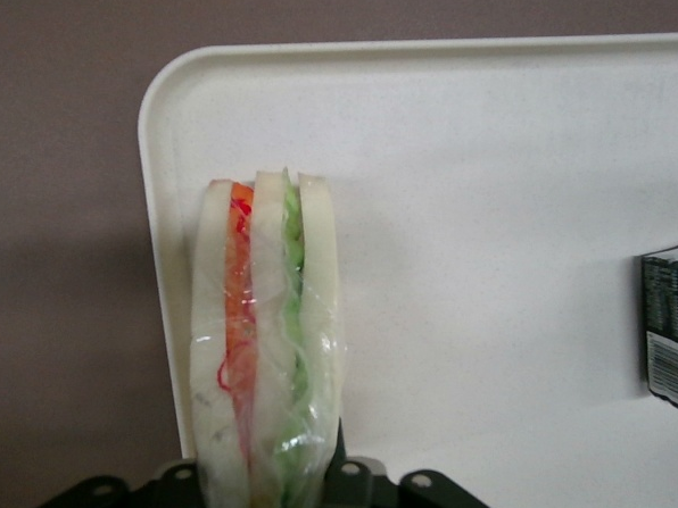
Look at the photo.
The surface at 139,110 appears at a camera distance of 187 mm.
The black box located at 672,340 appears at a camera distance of 204 mm.
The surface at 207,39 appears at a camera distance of 185 mm.
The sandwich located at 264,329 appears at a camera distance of 127 mm.
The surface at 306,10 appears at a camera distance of 187 mm.
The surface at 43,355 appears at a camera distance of 198 mm.
